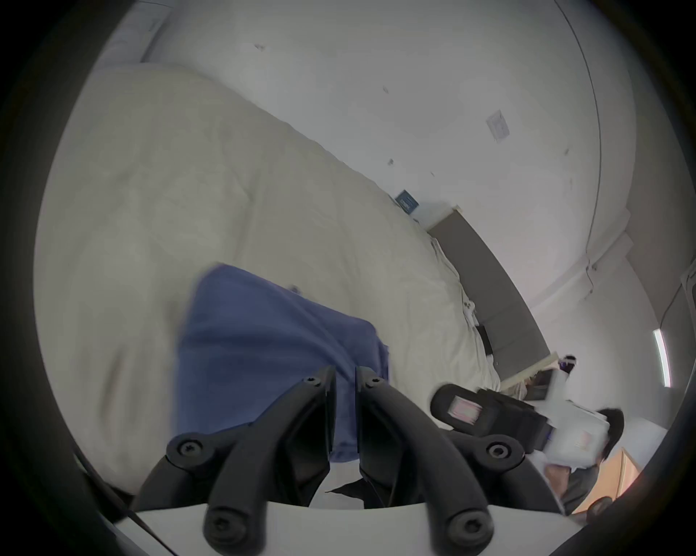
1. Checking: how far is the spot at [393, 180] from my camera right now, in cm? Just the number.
121.0
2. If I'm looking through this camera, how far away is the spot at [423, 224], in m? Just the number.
1.525
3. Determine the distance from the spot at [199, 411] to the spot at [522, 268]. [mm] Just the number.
2793
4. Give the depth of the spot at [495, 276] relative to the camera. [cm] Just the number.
96.9
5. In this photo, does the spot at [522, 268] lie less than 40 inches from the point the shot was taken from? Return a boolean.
False
